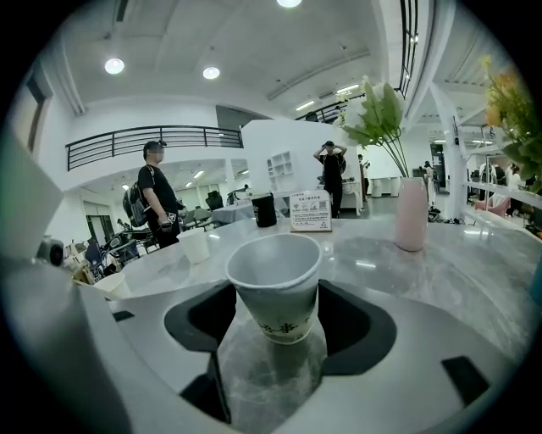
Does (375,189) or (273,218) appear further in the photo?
(375,189)

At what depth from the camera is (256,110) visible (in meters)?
4.86

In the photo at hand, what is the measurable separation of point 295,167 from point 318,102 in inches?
190.28

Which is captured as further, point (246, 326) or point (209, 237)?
point (209, 237)

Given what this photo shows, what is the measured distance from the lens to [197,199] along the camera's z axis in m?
5.15

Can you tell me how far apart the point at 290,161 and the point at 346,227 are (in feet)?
11.57

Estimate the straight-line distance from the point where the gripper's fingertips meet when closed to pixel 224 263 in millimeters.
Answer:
191

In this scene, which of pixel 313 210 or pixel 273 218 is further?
pixel 273 218

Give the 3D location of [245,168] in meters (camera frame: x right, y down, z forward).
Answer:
(-1.265, -2.216, 5.271)

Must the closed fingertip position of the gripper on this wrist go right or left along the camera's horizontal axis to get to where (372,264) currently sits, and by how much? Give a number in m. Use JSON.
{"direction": "right", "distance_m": 0.160}

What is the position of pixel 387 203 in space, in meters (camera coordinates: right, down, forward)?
(3.323, -0.451, 3.022)

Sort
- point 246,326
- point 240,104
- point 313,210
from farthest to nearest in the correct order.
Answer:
1. point 240,104
2. point 313,210
3. point 246,326

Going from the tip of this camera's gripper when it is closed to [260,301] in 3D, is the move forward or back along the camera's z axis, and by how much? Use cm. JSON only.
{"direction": "back", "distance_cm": 4.1}

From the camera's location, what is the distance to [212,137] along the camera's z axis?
3799mm

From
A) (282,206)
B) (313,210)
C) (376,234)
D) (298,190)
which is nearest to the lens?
(376,234)

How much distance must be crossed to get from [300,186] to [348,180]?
132.0 cm

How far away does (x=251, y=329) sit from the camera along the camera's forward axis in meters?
0.11

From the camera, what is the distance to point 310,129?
9.713 ft

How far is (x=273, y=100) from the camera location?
198.79 inches

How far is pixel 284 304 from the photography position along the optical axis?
0.07m

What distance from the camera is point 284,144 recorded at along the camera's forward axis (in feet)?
11.41

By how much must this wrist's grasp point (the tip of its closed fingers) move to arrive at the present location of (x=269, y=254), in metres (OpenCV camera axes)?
(0.003, -0.022, 0.002)

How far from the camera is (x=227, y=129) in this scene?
428.7 cm

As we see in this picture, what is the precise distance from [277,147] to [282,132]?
1.612 feet

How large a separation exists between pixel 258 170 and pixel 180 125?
121.06 inches

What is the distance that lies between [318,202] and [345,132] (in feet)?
0.59

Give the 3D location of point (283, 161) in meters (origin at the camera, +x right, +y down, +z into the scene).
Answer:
(0.267, -1.708, 3.586)
